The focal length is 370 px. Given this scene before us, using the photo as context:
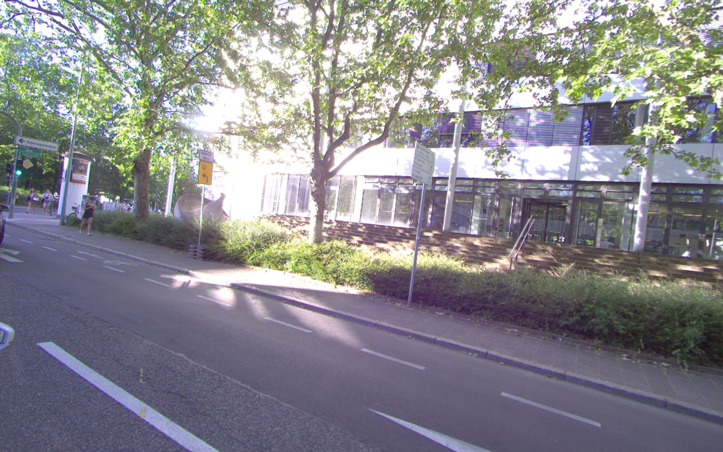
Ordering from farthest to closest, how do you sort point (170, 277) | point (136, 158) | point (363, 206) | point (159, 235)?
point (363, 206) → point (136, 158) → point (159, 235) → point (170, 277)

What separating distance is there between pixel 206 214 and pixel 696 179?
2083cm

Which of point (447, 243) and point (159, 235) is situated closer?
point (159, 235)

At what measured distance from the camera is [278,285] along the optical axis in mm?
9419

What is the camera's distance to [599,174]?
17.9 m

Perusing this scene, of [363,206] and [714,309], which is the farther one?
[363,206]

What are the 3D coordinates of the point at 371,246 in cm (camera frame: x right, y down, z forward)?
(40, 45, 1695)

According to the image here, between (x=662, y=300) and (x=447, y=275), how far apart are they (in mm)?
4105

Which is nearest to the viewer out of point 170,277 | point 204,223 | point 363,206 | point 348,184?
point 170,277

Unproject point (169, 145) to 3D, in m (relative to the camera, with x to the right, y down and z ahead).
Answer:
(-10.49, -4.72, 20.15)

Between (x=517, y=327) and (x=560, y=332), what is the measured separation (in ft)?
2.53

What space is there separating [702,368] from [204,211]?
1525 cm

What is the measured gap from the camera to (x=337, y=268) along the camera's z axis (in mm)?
10061

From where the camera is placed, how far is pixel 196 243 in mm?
12949

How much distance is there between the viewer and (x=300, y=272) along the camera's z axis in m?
10.7

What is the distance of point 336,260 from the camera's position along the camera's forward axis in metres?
10.6

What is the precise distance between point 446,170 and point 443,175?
317 millimetres

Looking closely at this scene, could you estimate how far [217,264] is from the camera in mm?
11882

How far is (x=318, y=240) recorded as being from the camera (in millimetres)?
11179

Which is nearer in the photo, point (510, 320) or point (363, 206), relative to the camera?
point (510, 320)

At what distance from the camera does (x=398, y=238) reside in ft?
58.1

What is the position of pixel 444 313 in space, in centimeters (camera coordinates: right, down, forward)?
(181, 166, 828)

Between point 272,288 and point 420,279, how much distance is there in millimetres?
3554
